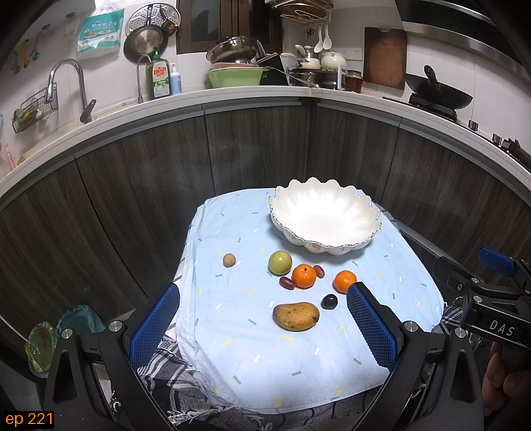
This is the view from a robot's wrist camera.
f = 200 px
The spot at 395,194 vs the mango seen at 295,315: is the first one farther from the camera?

yep

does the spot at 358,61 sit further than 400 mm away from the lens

yep

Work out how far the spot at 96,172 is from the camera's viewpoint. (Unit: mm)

399

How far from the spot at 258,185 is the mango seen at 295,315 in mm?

575

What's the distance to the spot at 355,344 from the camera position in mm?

270

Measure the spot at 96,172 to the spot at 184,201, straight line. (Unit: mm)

300

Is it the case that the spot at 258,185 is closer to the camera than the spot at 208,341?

nope

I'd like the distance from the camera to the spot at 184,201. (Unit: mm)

622

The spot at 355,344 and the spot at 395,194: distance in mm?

515

